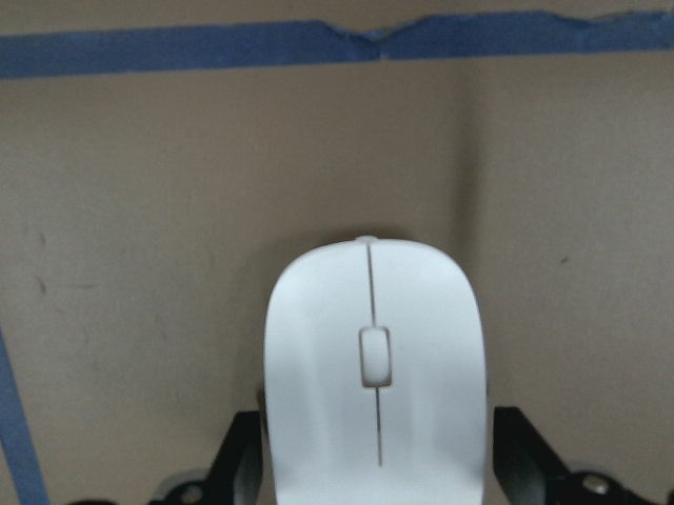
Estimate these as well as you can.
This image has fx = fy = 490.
Input: Is distance camera to the point at 322,326 smaller than 300 millimetres? (Y/N)
Output: Y
Input: Is the point at 30,462 nearer than 380 millimetres to the camera or not? (Y/N)
Output: Y
Input: Please give distance of the point at 30,462 from the point at 25,360. (Unit: millimetres)
Output: 38 millimetres
Input: How far is the point at 509,71 located from the point at 286,371 (millimetres)?
Output: 94 millimetres
Input: Which lies at the greater depth: the point at 509,71 or the point at 25,360?
Output: the point at 25,360
